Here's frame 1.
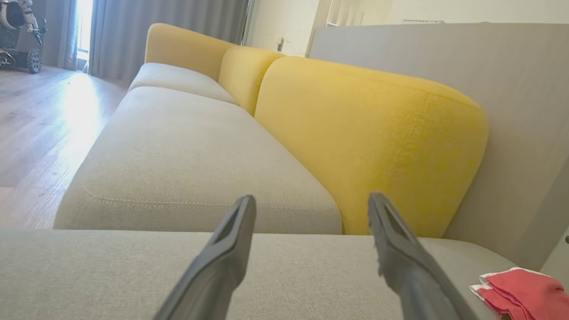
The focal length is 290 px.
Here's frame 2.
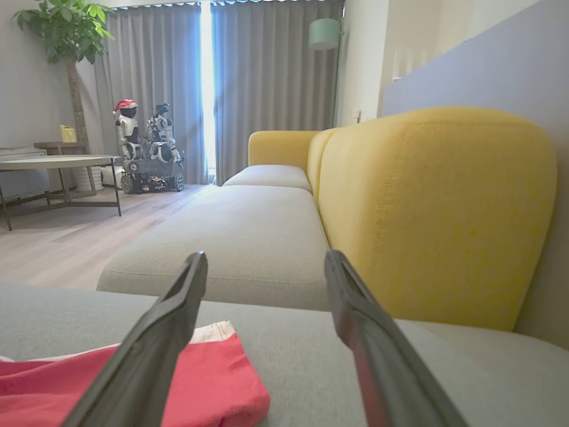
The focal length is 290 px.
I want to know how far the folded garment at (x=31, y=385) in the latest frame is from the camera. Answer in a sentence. The distance from the camera to the folded garment at (x=31, y=385) in the latest frame is 21.2 cm.
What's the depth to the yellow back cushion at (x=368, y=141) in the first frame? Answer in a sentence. The camera sees the yellow back cushion at (x=368, y=141) in the first frame at a depth of 69.3 cm.
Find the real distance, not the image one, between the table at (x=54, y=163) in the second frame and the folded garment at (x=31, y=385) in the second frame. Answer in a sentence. A straight line from the table at (x=54, y=163) in the second frame to the folded garment at (x=31, y=385) in the second frame would be 213.2 cm long.
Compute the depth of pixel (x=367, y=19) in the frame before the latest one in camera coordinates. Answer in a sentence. Along the camera's viewing axis, pixel (x=367, y=19) in the frame before the latest one is 173.2 cm out.
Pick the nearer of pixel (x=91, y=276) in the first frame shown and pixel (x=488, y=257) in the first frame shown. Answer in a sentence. Looking at pixel (x=91, y=276) in the first frame shown and pixel (x=488, y=257) in the first frame shown, the camera sits closer to pixel (x=91, y=276) in the first frame shown.
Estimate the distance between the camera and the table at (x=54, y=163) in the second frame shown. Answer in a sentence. The table at (x=54, y=163) in the second frame shown appears at a camera distance of 182.6 cm.
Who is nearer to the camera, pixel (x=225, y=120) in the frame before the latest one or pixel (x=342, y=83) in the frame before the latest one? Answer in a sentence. Comparing pixel (x=225, y=120) in the frame before the latest one with pixel (x=342, y=83) in the frame before the latest one, the nearer to the camera is pixel (x=342, y=83) in the frame before the latest one.
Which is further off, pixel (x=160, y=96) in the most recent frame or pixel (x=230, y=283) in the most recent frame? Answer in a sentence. From the camera's viewpoint, the farther of pixel (x=160, y=96) in the most recent frame and pixel (x=230, y=283) in the most recent frame is pixel (x=160, y=96) in the most recent frame.
